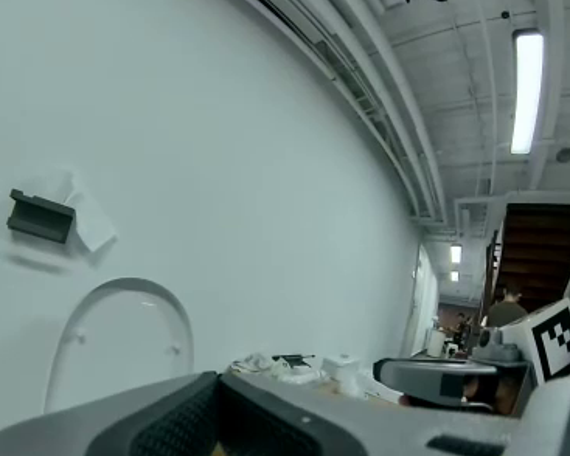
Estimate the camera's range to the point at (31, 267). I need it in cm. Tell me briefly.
From the lens, the point at (31, 267) is about 38.9 cm away.

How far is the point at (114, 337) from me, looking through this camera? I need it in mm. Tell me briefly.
The point at (114, 337) is at a depth of 424 mm.

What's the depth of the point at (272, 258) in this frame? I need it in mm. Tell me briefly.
The estimated depth of the point at (272, 258) from the camera is 1152 mm.

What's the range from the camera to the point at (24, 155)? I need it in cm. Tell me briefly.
Along the camera's viewing axis, the point at (24, 155) is 39.0 cm out.

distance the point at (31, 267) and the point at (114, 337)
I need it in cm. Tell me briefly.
As the crow flies, the point at (31, 267) to the point at (114, 337) is 32.2 cm.

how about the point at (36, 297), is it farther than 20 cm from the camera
yes

